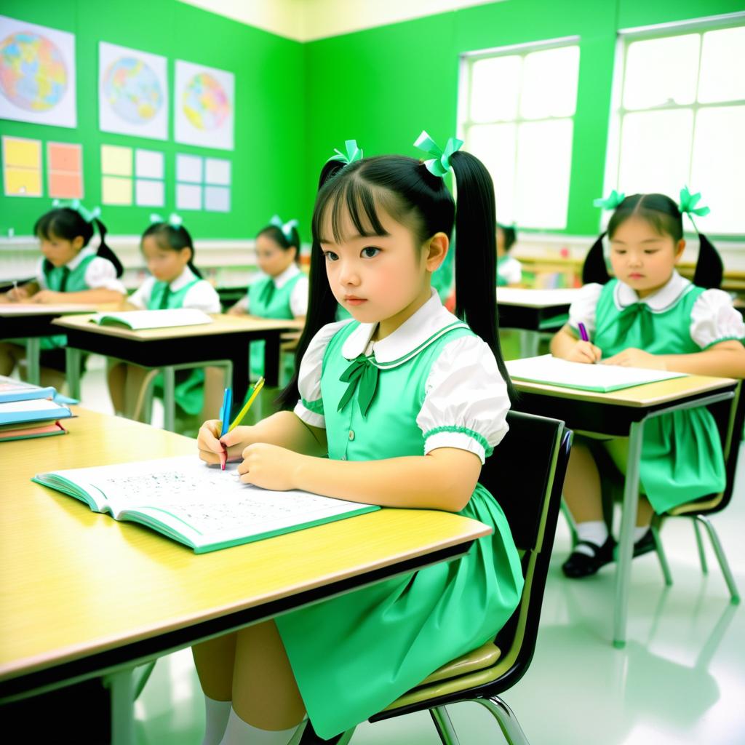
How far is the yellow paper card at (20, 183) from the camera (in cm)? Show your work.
Opposite edges: (3, 182), (42, 182)
True size ≈ 26.5 cm
Size in pixels = 42 − 3 = 39 px
Focal length ≈ 770 px
Depth = focal length × true size / size in pixels = 770 × 26.5 / 39 = 523.2 cm
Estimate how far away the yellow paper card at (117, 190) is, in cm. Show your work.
Opposite edges: (101, 190), (132, 190)
True size ≈ 23.8 cm
Size in pixels = 132 − 101 = 31 px
Depth = focal length × true size / size in pixels = 770 × 23.8 / 31 = 591.2 cm
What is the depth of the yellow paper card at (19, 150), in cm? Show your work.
Opposite edges: (2, 151), (41, 151)
True size ≈ 26.9 cm
Size in pixels = 41 − 2 = 39 px
Depth = focal length × true size / size in pixels = 770 × 26.9 / 39 = 531.1 cm
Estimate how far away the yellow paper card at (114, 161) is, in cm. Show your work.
Opposite edges: (116, 146), (116, 175)
True size ≈ 22.4 cm
Size in pixels = 175 − 146 = 29 px
Depth = focal length × true size / size in pixels = 770 × 22.4 / 29 = 594.8 cm
